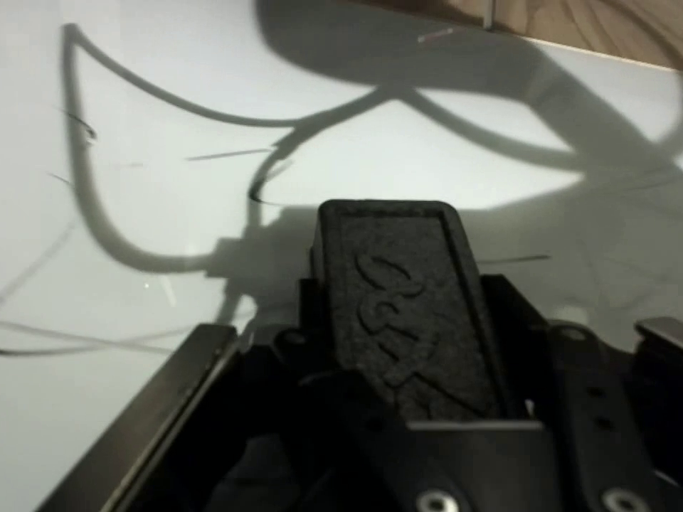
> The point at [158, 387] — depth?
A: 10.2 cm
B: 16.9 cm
A
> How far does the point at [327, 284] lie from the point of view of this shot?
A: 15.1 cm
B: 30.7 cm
A
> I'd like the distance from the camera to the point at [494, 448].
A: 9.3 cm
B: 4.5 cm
A
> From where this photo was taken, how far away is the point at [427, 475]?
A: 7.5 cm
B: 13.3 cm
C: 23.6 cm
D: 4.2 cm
A
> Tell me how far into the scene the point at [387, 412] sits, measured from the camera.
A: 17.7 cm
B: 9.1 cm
B
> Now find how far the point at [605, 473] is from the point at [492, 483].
1.7 cm
